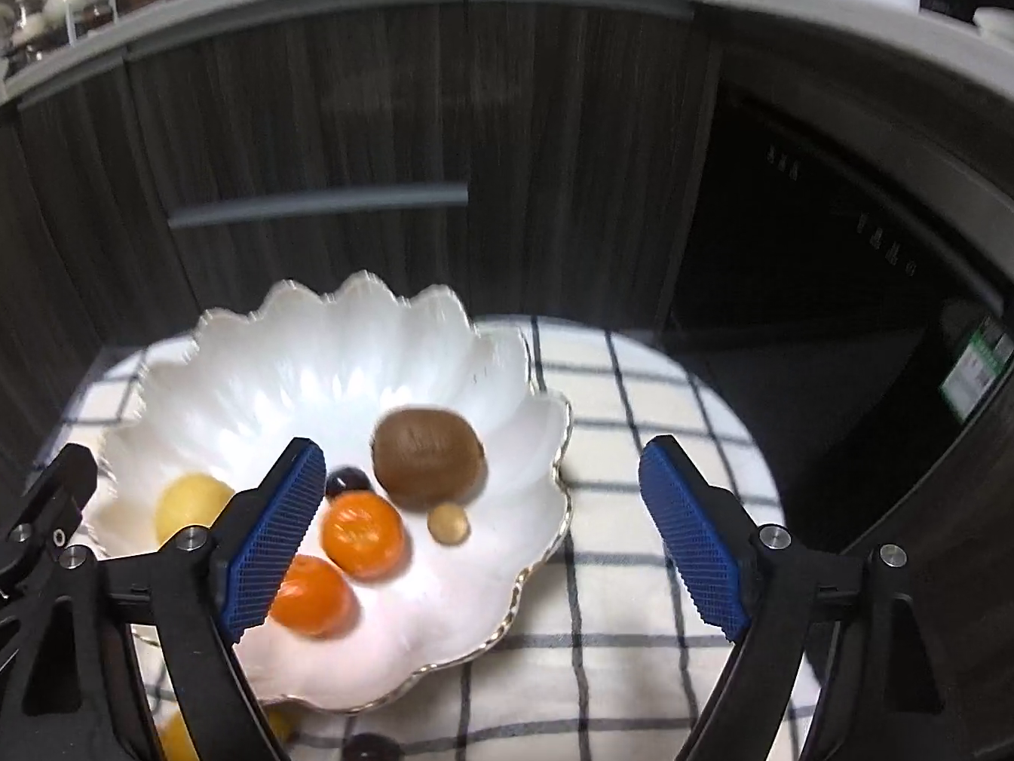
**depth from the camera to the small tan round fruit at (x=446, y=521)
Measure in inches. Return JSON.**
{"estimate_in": 9.6}

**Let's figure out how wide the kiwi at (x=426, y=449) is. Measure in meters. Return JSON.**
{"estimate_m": 0.063}

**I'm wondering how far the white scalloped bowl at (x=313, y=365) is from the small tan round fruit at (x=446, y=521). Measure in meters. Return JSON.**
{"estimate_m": 0.160}

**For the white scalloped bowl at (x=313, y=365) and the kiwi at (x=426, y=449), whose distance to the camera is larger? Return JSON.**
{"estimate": "white scalloped bowl"}

